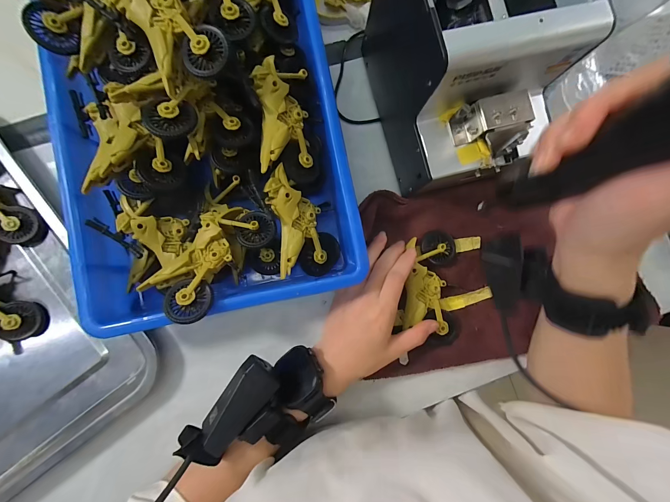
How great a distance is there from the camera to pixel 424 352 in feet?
1.002

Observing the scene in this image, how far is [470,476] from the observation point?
18.5cm

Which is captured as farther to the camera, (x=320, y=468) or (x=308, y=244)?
(x=308, y=244)

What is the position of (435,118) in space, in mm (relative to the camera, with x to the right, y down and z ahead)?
(88, -116, 248)

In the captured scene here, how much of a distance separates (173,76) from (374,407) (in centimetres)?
35.9

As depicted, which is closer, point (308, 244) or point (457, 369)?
point (308, 244)

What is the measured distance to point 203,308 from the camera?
0.232 metres

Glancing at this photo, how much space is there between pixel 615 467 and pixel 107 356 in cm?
43.6

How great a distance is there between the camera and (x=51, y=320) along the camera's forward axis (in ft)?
0.944

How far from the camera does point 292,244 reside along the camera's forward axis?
265mm

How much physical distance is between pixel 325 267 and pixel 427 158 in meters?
0.141

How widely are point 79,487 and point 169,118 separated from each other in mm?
364

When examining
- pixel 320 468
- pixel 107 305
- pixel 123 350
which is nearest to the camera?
pixel 320 468

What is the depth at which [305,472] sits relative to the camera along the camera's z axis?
8.22 inches

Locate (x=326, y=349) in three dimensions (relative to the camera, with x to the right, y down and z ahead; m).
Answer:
(-0.008, 0.095, 0.275)

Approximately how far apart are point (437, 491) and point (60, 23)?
44.7cm

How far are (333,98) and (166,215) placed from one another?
0.191 m

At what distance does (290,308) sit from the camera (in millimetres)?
308

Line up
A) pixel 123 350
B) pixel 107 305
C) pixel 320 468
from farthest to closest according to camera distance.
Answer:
pixel 123 350 → pixel 107 305 → pixel 320 468

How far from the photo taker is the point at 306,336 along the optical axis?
309mm

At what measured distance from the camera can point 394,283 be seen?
0.883 ft

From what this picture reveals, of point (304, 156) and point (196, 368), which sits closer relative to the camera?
point (304, 156)

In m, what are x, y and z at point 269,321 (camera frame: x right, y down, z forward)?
(-0.071, 0.077, 0.308)
